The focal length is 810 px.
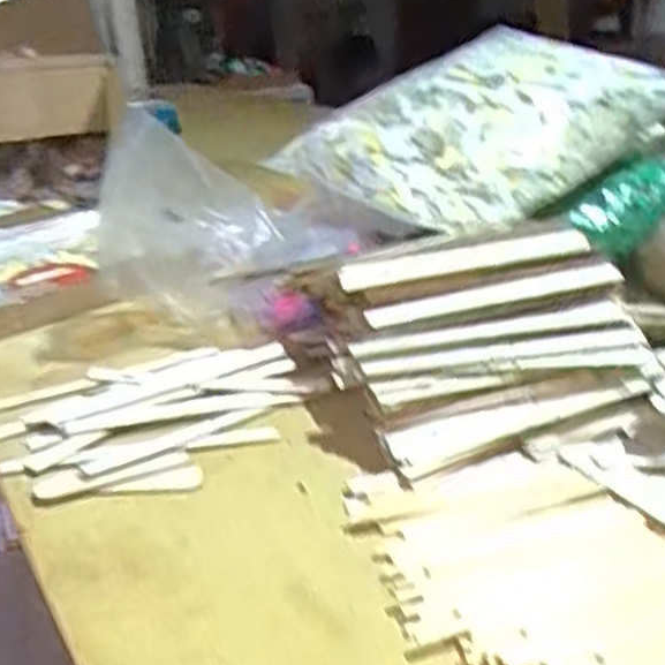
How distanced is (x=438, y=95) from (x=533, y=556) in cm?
48.6

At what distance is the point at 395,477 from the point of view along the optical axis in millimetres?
525

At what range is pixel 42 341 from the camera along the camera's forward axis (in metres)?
0.820

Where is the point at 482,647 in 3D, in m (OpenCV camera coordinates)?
(0.074, 0.156, 0.400)

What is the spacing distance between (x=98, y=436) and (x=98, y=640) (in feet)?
0.650

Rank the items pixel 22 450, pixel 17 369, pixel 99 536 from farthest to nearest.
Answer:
pixel 17 369 > pixel 22 450 > pixel 99 536

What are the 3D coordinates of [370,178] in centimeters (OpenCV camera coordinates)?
(3.5, -14.2, 73.6)

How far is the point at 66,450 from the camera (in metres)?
0.584

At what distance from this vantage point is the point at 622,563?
0.434 meters

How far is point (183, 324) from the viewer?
0.842m

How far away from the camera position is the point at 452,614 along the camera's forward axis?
0.419 meters

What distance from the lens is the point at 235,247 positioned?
73.7cm

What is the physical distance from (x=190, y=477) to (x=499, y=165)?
0.403 meters

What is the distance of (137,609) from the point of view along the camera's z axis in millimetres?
443

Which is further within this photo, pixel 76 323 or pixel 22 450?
pixel 76 323

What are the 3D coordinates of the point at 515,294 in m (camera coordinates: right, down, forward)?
(0.136, -0.028, 0.594)

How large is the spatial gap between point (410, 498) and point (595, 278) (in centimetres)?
23.2

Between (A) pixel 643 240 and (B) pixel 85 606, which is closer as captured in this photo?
(B) pixel 85 606

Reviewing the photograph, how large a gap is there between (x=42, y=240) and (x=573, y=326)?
0.738m

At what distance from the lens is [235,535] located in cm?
49.6

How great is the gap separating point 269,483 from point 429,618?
0.540 ft

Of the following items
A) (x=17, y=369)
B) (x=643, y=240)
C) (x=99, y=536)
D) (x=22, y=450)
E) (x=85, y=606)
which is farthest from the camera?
(x=643, y=240)

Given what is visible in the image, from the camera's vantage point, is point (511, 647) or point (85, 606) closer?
point (511, 647)
